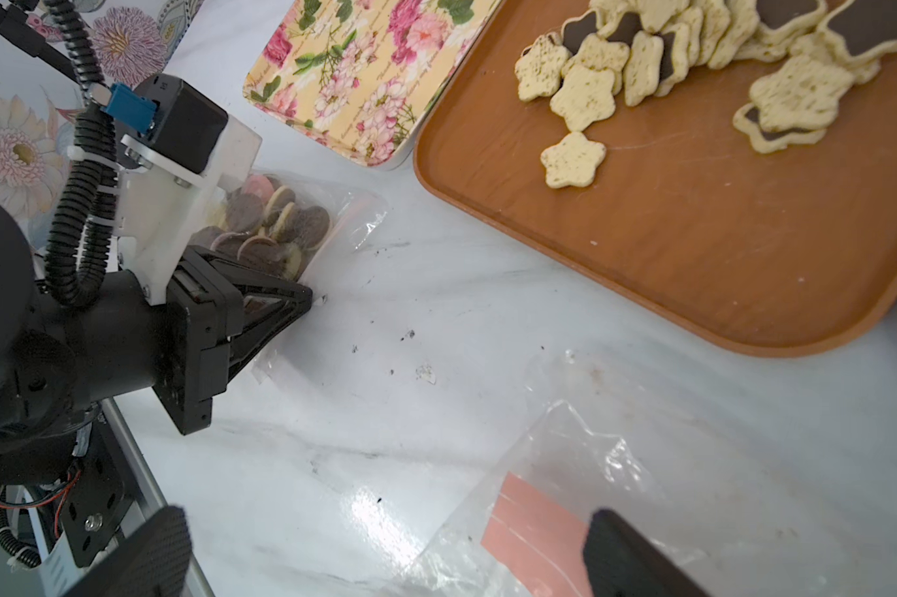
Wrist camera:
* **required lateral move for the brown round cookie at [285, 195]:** left
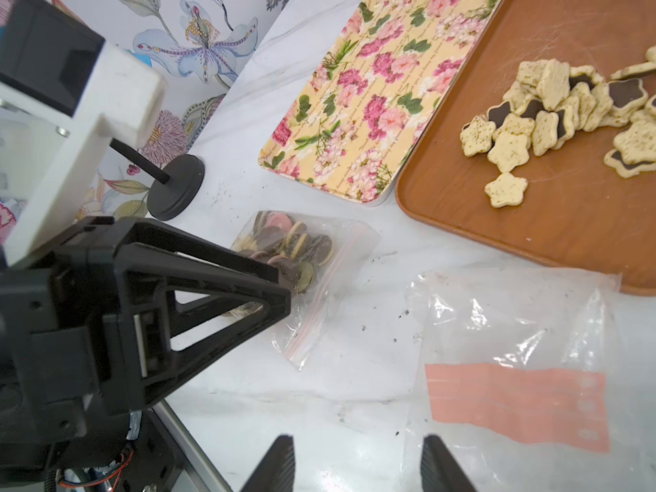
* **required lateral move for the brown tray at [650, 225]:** right
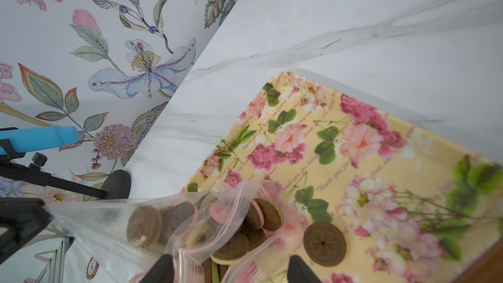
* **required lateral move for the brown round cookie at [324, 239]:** right
